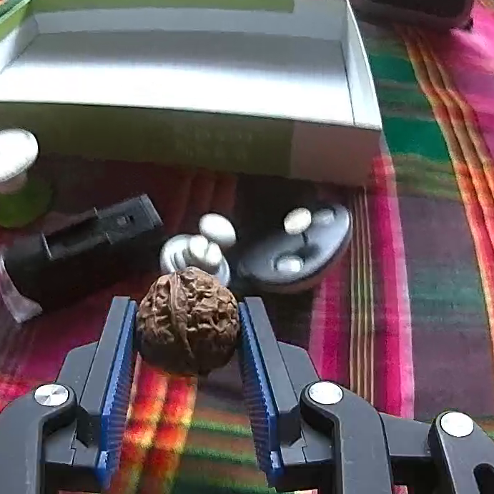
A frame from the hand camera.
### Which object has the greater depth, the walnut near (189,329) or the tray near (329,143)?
The tray

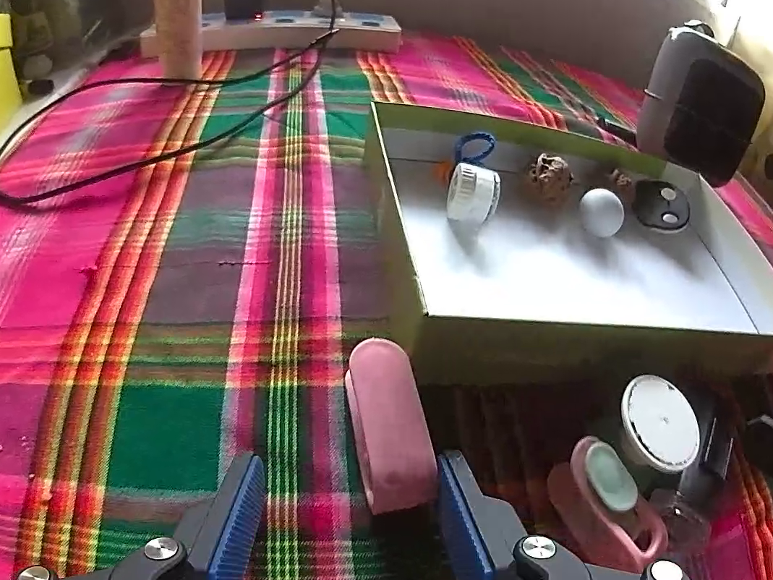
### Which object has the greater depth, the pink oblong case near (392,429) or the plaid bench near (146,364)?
The plaid bench

